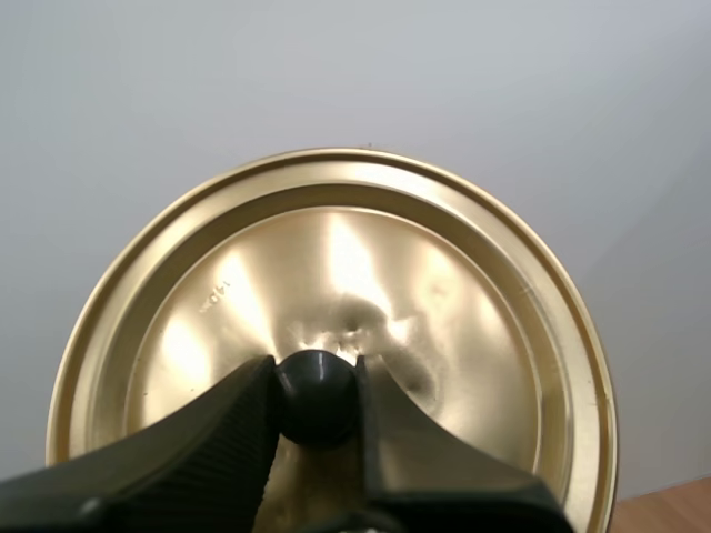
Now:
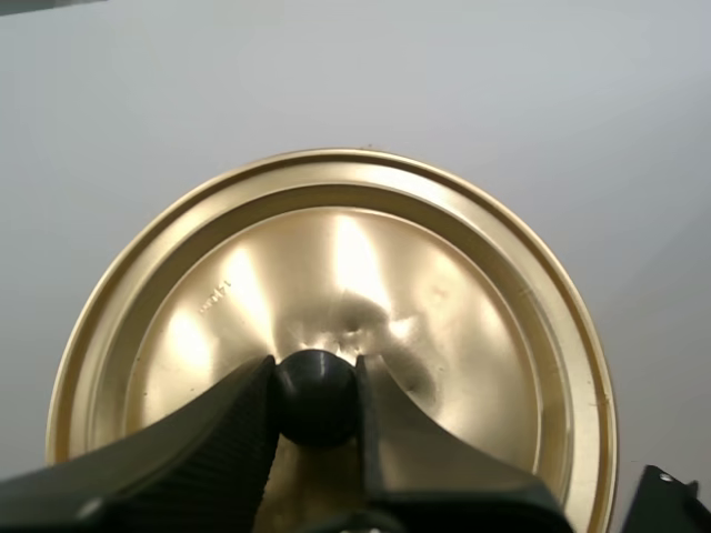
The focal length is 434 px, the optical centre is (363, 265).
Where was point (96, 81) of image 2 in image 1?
[43, 50]
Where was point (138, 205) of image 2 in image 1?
[104, 185]
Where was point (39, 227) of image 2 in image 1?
out of view
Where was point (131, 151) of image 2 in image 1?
[91, 127]
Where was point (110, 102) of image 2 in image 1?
[62, 73]
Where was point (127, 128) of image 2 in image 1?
[84, 101]
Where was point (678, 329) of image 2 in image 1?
[661, 283]
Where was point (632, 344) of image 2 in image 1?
[617, 301]
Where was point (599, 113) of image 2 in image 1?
[580, 67]
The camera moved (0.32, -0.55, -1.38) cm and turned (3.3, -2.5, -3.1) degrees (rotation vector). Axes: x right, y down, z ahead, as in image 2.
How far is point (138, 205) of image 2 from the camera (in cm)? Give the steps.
Same point in image 1: (104, 185)
Lens distortion: small
With the camera's turn undone = (104, 185) rotated by (-3.3, 2.5, 3.1) degrees = (135, 199)
Disparity in y = 199 - 205 = -6 px, too small to triangulate
Estimated depth ≈ 47.4 cm
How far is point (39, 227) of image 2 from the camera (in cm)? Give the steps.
Same point in image 1: out of view, so can't triangulate
Estimated depth ≈ 46.3 cm
